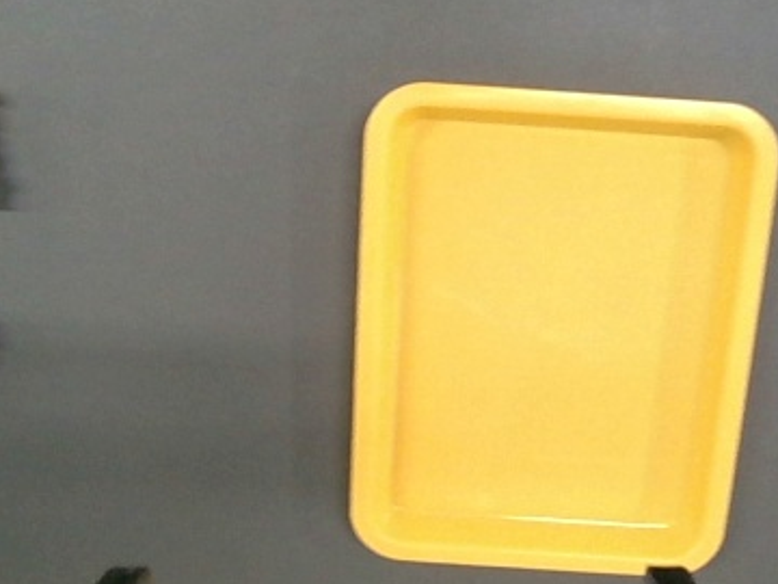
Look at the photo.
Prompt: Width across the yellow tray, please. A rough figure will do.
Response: Roughly 265 millimetres.

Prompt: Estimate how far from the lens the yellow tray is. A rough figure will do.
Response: 574 millimetres.

